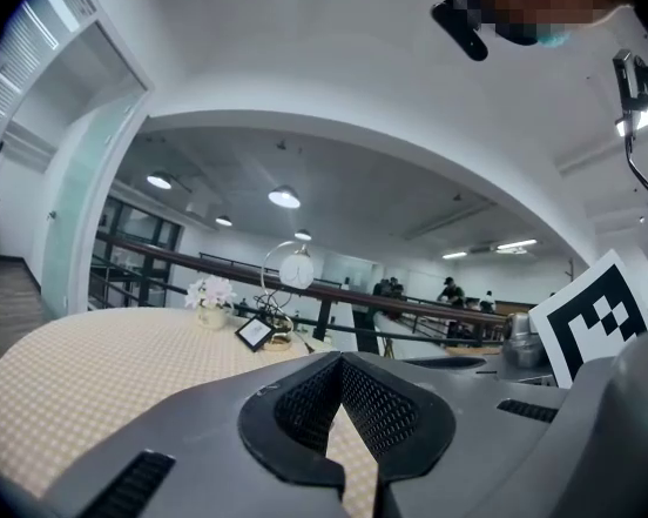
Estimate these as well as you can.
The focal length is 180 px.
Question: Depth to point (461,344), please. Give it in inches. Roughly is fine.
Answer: 46 inches

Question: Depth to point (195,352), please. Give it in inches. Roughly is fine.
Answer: 16 inches

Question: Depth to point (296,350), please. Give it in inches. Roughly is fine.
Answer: 23 inches

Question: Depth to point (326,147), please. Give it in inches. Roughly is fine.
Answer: 100 inches

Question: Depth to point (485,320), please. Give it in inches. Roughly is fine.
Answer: 40 inches

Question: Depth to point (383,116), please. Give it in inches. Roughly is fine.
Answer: 43 inches

